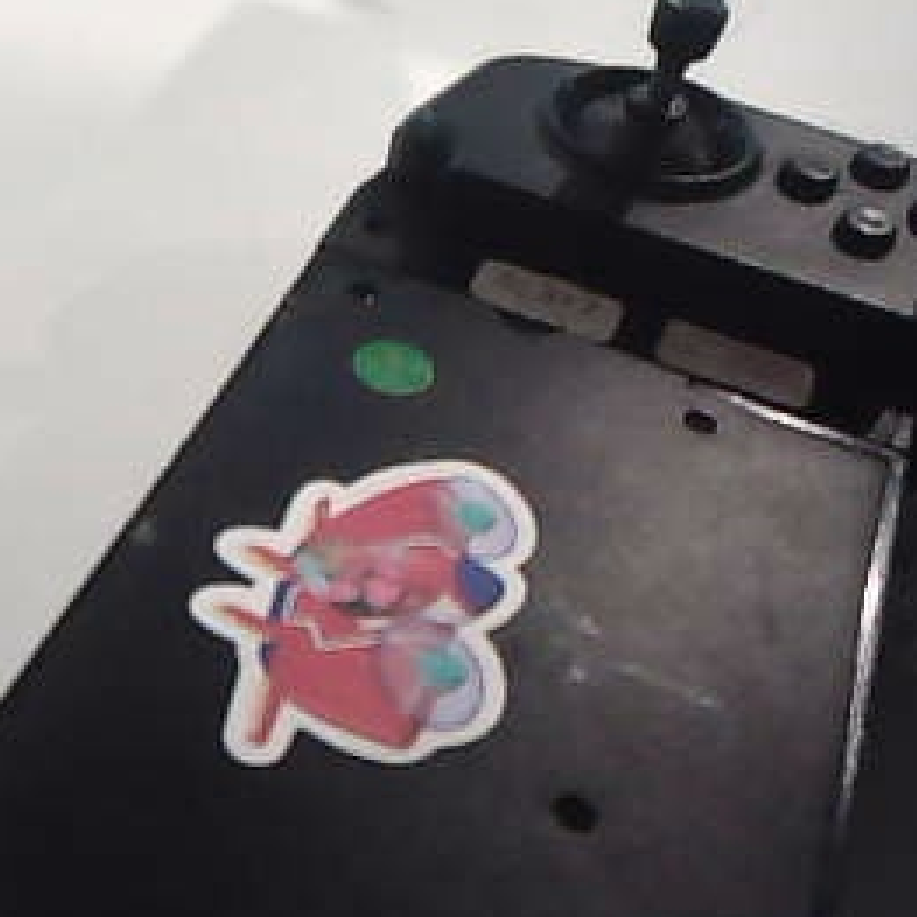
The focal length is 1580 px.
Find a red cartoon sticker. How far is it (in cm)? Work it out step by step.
Position in the image: (390, 575)
Edges: (197, 617), (516, 610)
Span in pixels = √((516 − 197)² + (617 − 610)²) = 319 px
Actual span ≈ 3.5 cm
Depth = focal length × actual span / span in pixels = 1580 × 3.5 / 319 = 17.3 cm
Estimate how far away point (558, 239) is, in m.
0.213
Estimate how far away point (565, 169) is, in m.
0.217
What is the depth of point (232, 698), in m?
0.155
